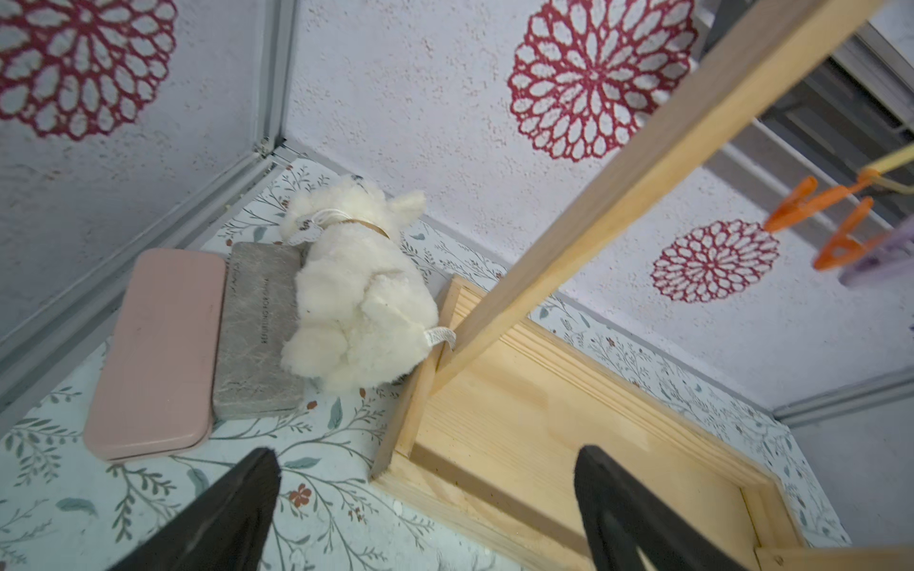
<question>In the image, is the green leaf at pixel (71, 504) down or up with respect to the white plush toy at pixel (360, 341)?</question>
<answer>Down.</answer>
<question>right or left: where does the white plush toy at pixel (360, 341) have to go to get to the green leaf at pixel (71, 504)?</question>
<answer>Left.</answer>
